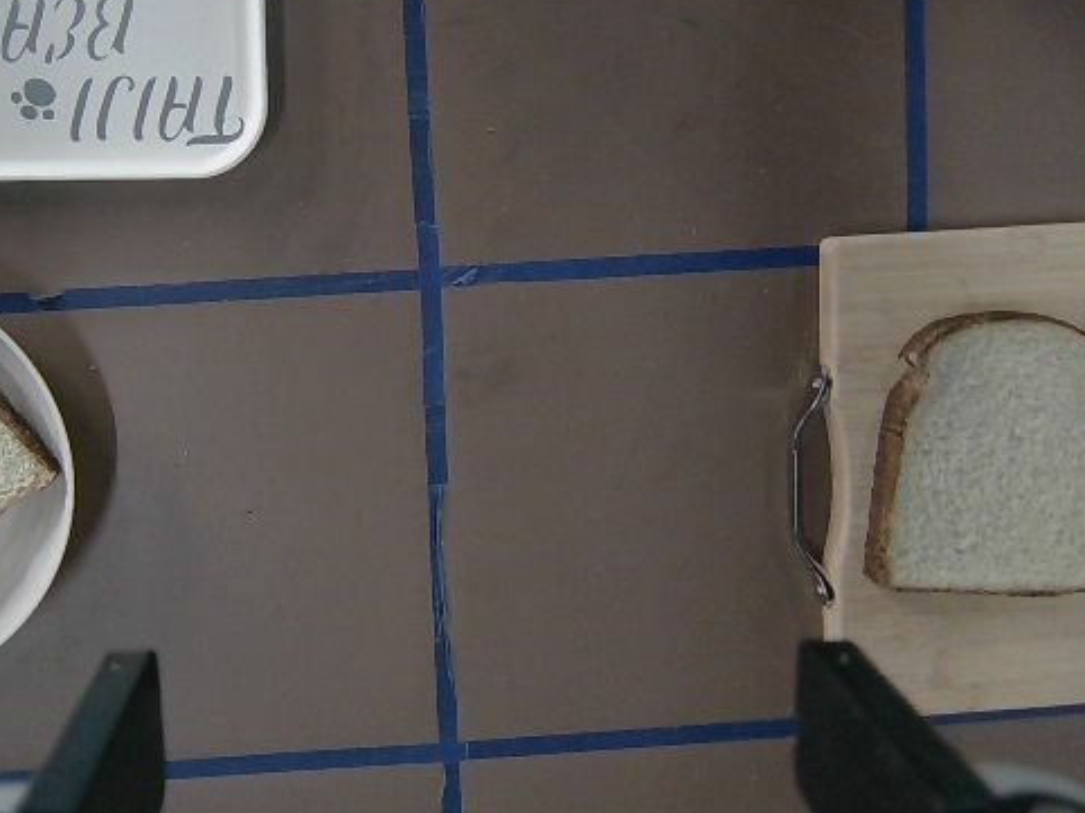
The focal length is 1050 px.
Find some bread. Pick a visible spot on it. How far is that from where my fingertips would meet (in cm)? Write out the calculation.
Where the fingertips would meet: pixel (470, 669), depth ≈ 16.0 cm
Bread: pixel (998, 417), depth ≈ 48.8 cm
Ahead = object depth - fingertip depth = 48.8 - 16.0 = 32.8 cm
Right of the fingertips ≈ 27.0 cm
Down from the fingertips ≈ 0.1 cm
Straight-line distance = sqrt(ahead^2 + right^2 + down^2) = sqrt(32.8^2 + 27.0^2 + 0.1^2) = 42.5 cm
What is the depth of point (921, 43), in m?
0.49
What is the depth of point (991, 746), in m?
0.53
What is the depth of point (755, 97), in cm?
49.5
